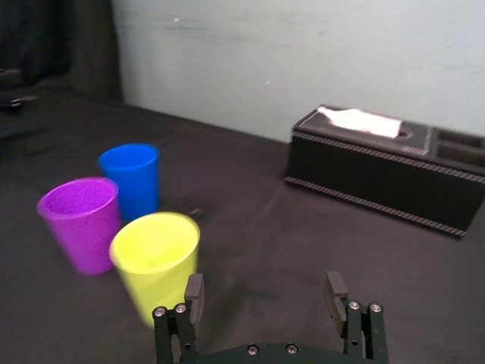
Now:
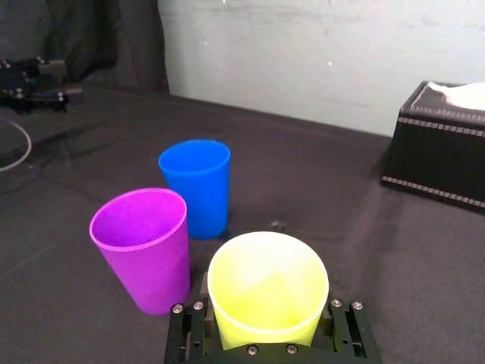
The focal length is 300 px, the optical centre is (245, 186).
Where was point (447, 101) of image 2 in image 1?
[328, 121]
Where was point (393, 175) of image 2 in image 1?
[294, 176]
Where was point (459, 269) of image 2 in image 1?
[324, 242]
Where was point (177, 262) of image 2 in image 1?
[108, 232]
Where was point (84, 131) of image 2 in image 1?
[36, 134]
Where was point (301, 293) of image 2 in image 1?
[188, 245]
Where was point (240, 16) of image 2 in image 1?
[190, 35]
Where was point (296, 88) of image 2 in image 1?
[240, 102]
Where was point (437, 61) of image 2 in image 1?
[350, 87]
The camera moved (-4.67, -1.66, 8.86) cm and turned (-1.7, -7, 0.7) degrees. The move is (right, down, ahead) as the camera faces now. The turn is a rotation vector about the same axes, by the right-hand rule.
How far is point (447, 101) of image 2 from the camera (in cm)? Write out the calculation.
In image 1: (328, 121)
Lens distortion: small
With the camera's turn undone = (328, 121) rotated by (1.7, 7, -0.7) degrees = (369, 107)
Disparity in x = 369 - 447 = -78 px
Pixels from centre = 369 - 245 = 124 px
Depth = (focal length * move right - pixels from centre * move ahead) / disparity = (300 * (-4.67) - 124 * 8.86) / (-78) = (-1401 - 1098.64) / (-78) = -2499.64 / (-78) = 32.0 cm
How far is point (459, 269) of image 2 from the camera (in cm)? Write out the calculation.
In image 1: (324, 242)
Lens distortion: small
With the camera's turn undone = (324, 242) rotated by (1.7, 7, -0.7) degrees = (365, 234)
Disparity in x = 365 - 459 = -94 px
Pixels from centre = 365 - 245 = 120 px
Depth = (focal length * move right - pixels from centre * move ahead) / disparity = (300 * (-4.67) - 120 * 8.86) / (-94) = (-1401 - 1063.2) / (-94) = -2464.2 / (-94) = 26.2 cm
